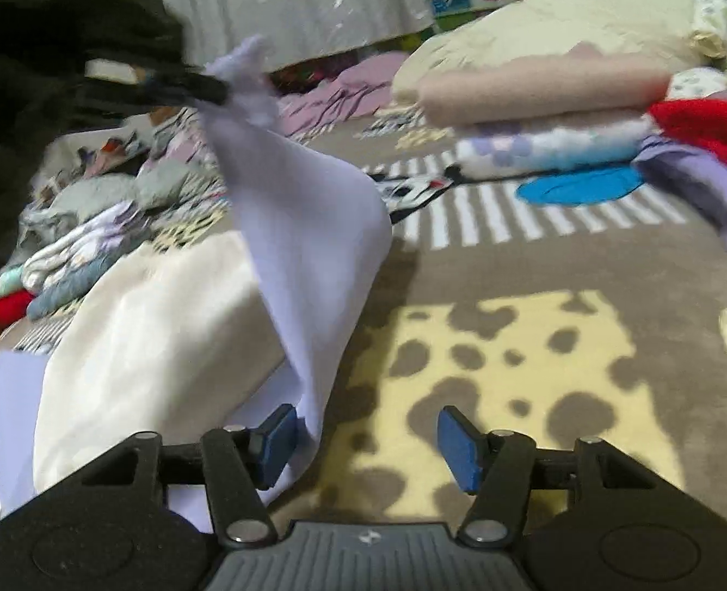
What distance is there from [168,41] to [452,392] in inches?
8.67

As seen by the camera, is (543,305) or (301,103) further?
(301,103)

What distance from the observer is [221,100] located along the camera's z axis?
0.191 m

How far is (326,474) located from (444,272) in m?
0.157

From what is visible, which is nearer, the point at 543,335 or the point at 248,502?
the point at 248,502

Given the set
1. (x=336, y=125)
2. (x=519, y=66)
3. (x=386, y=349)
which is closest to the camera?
(x=386, y=349)

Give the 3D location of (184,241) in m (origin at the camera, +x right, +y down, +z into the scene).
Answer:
(-0.263, -0.082, 0.552)

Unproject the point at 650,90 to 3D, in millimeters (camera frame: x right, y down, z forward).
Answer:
(251, -186, 257)

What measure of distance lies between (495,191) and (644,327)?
0.222 m

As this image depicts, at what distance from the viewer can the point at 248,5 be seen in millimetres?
1359

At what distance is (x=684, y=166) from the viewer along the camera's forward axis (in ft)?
0.726

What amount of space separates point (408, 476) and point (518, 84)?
324 mm

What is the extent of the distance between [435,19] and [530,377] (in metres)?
1.659

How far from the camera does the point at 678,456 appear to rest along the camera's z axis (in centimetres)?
10.4

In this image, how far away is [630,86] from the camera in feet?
0.865

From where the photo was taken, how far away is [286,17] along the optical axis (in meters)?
1.384

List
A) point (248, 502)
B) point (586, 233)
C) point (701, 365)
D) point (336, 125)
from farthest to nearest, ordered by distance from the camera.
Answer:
point (336, 125)
point (586, 233)
point (701, 365)
point (248, 502)

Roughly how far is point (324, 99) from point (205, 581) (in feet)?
4.559

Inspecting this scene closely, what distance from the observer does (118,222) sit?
1.899ft

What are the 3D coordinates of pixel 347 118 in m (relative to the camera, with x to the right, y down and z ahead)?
(-0.052, -0.564, 1.207)

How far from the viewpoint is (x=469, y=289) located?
0.239m

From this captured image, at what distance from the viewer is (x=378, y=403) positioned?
18.2 cm

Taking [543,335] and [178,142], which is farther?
[178,142]
